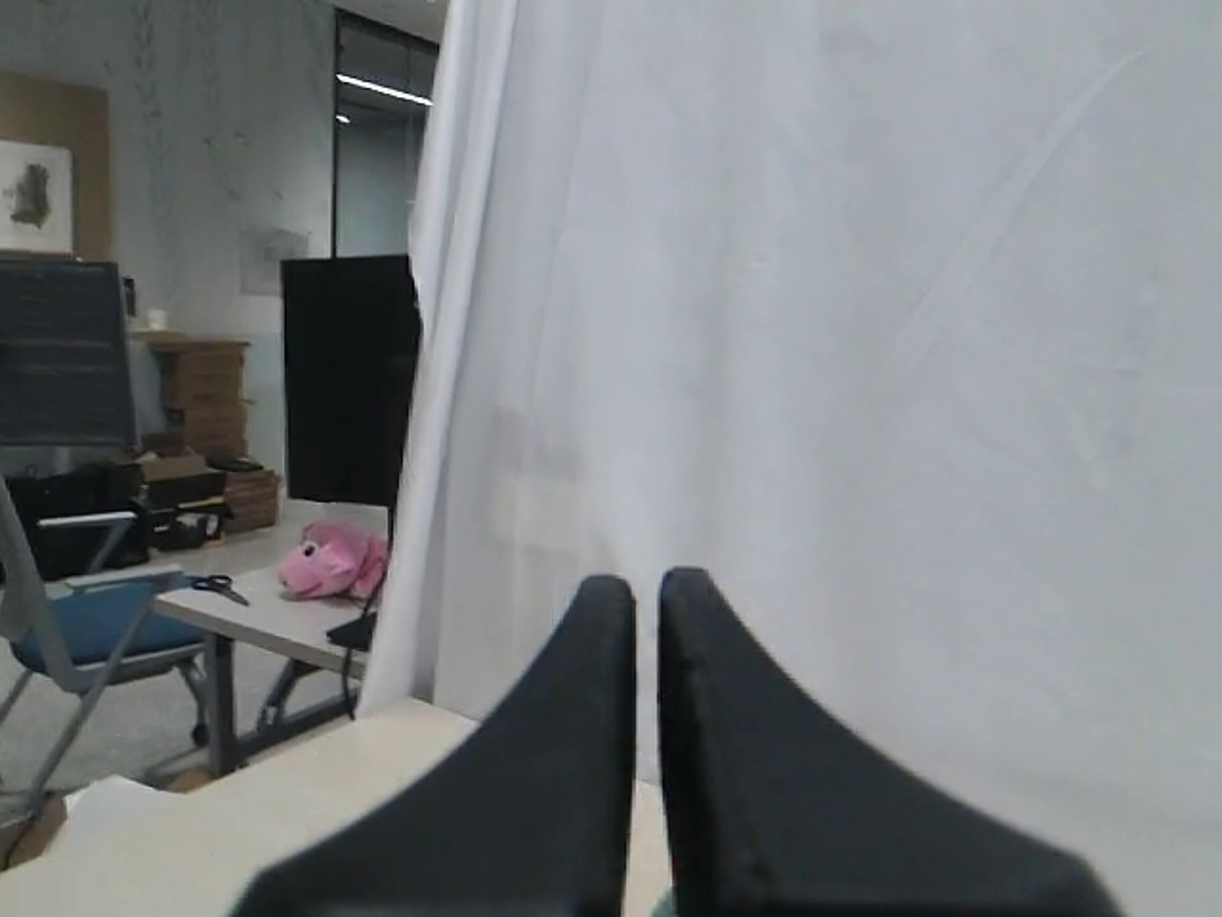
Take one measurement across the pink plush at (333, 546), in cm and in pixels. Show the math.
Actual size ≈ 11.3 cm
Edges: (333, 520), (333, 595)
Size in pixels = 595 - 520 = 75 px
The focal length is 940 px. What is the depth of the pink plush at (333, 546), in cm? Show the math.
Depth = focal length × actual size / size in pixels = 940 × 11.3 / 75 = 141.6 cm
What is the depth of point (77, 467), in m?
4.077
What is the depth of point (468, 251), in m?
0.965
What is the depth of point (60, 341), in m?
1.459
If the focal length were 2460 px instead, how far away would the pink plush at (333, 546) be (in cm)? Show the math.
Depth = focal length × actual size / size in pixels = 2460 × 11.3 / 75 = 370.6 cm
